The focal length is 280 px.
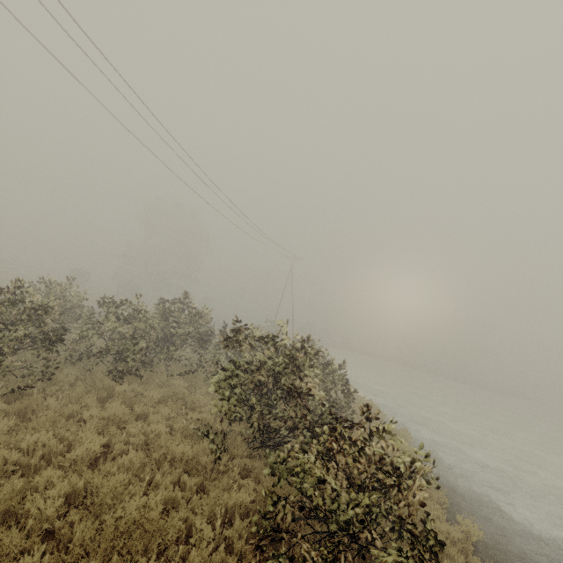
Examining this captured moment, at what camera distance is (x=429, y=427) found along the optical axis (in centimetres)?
1653

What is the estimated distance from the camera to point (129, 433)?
7.30 metres

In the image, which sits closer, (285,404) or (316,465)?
(316,465)

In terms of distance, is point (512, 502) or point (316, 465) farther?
point (512, 502)

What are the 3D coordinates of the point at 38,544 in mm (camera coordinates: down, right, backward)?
(3786, -3507, -4059)

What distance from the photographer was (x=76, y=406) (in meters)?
7.59

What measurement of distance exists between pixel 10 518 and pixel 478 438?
21.9 metres

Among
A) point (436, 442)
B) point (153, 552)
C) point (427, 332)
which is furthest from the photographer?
point (427, 332)

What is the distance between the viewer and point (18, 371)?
9062 millimetres

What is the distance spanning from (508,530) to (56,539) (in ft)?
35.4

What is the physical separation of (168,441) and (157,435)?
0.68 metres

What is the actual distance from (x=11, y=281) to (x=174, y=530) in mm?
7453

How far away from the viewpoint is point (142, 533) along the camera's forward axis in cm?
419

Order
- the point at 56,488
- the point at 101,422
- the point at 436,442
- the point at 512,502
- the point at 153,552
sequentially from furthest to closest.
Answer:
the point at 436,442 > the point at 512,502 > the point at 101,422 > the point at 56,488 > the point at 153,552

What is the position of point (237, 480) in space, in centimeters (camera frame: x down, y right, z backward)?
(424, -93, -600)

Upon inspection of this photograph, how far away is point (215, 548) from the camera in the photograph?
4.77 m

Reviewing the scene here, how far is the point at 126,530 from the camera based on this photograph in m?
4.10

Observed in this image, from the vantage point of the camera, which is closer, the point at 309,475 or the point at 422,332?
the point at 309,475
